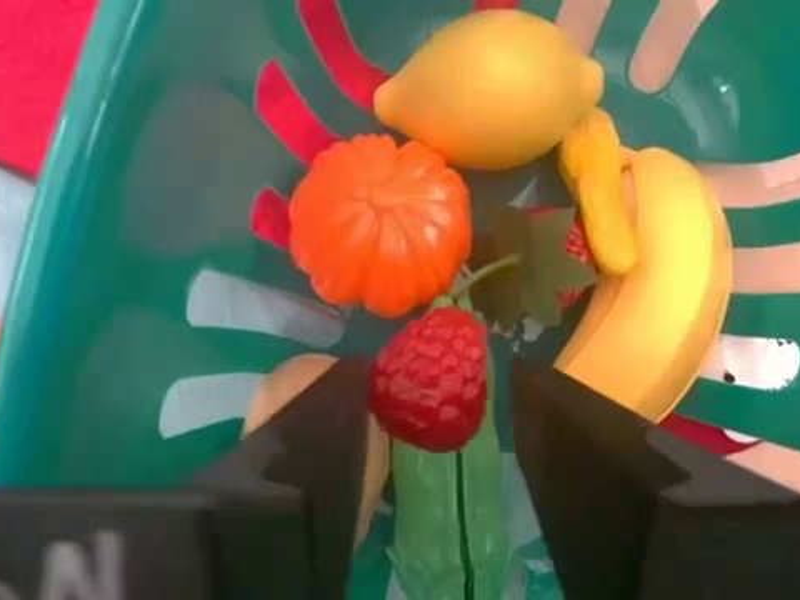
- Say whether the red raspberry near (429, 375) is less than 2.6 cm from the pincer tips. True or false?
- true
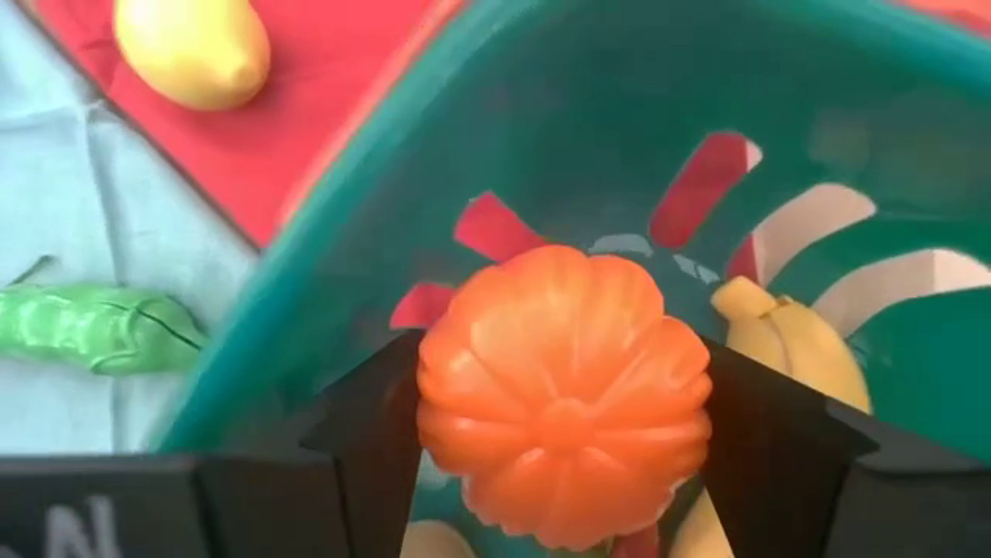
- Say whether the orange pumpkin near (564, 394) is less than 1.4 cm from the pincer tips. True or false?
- false
